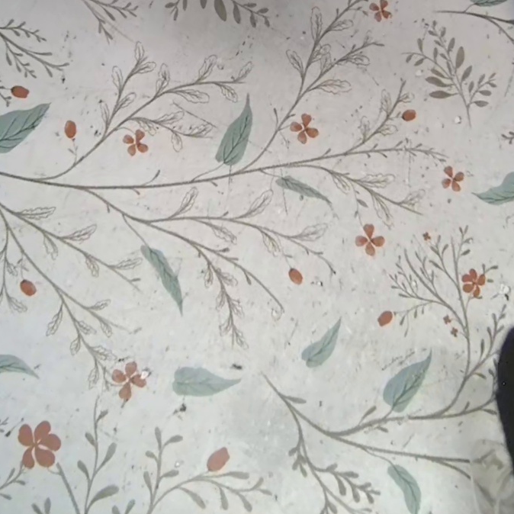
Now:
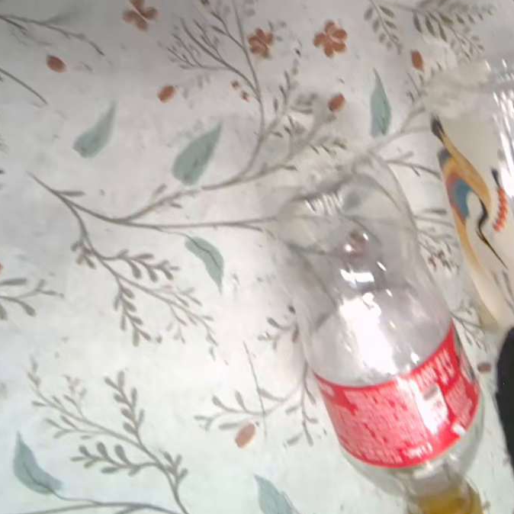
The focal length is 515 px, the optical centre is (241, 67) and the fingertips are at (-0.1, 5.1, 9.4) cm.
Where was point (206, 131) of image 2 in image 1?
[416, 361]
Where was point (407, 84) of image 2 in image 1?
out of view
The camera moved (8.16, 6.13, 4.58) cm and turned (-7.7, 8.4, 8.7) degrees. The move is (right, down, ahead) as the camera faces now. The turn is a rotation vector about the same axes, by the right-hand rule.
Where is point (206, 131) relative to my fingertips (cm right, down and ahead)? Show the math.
Match in image 1: (416, 361)
Lens distortion: small
With the camera's turn undone = (416, 361) rotated by (7.7, -8.4, -8.7) degrees = (361, 245)
Shift in x = 361 - 206 = 155 px
Pixels from centre = 361 - 241 = 120 px
Depth = (focal length * move right - pixels from centre * move ahead) / shift = (515 * 8.16 - 120 * 4.58) / 155 = (4202.4 - 549.6) / 155 = 3652.8 / 155 = 23.6 cm
Right of the camera ~ -1.6 cm
Down from the camera ~ 2.7 cm
Offset = (right, down, depth) - fingertips = (-1.6, 2.7, 23.6) - (-0.1, 5.1, 9.4) = (-1.5, -2.4, 14.2) cm
Between the fingers? no
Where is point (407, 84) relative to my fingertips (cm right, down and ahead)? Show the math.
Match in image 1: out of view, so can't triangulate
Depth ~ 26.3 cm
Right of the camera = (x - centre x) * depth / focal length = (407 - 241) * 26.3 / 515 = 8.5 cm
Down from the camera = (y - centre y) * depth / focal length = (84 - 67) * 26.3 / 515 = 0.9 cm
Offset = (right, down, depth) - fingertips = (8.5, 0.9, 26.3) - (-0.1, 5.1, 9.4) = (8.6, -4.2, 16.9) cm
Between the fingers? no
